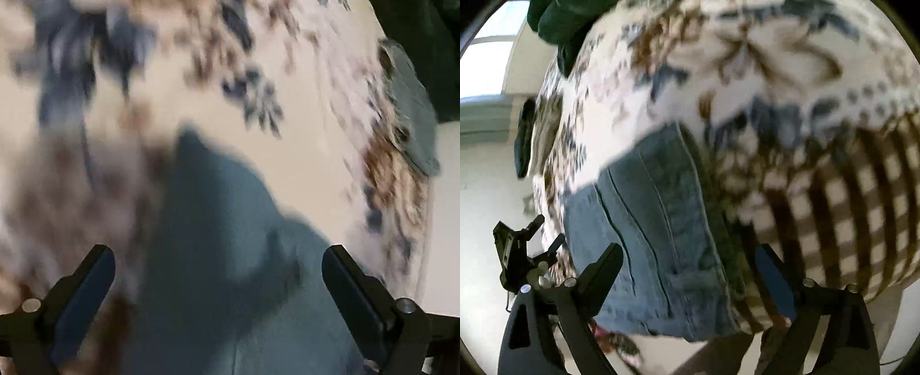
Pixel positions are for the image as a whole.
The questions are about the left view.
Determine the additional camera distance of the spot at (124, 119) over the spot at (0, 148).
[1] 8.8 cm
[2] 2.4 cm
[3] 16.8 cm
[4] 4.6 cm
4

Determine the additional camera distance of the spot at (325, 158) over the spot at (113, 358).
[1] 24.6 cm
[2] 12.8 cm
2

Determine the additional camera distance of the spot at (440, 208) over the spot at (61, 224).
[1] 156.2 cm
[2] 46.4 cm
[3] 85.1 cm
2

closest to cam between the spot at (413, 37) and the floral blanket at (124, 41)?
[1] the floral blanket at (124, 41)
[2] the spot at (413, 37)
1

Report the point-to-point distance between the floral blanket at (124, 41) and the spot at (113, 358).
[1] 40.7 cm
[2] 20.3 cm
2

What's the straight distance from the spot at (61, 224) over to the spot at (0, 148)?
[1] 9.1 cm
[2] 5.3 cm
2

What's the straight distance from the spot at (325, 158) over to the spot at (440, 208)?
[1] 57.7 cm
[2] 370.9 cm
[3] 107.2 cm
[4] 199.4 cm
1

